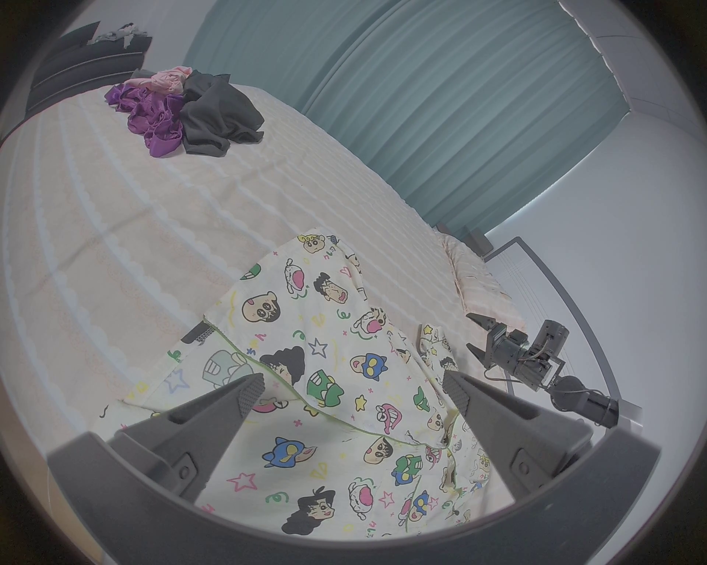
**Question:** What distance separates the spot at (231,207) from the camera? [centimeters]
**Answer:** 26.3

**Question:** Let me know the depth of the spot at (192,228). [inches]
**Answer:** 8.0

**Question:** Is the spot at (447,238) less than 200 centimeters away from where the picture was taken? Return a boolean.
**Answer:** true

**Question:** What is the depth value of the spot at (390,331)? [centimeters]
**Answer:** 32.4

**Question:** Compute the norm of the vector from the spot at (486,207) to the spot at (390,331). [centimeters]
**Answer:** 161.8

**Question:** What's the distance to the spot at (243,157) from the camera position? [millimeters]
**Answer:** 349

